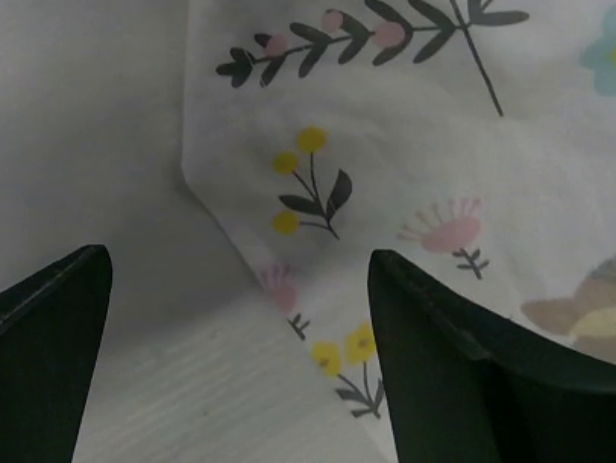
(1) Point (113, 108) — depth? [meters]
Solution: 0.139 meters
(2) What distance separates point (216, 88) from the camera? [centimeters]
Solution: 14.7 centimeters
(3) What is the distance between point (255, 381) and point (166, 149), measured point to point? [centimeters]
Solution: 7.8 centimeters
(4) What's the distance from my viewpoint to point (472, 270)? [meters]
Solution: 0.190 meters
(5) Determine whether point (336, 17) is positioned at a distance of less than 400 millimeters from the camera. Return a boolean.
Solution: True
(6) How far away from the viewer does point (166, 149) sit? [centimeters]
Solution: 14.8 centimeters
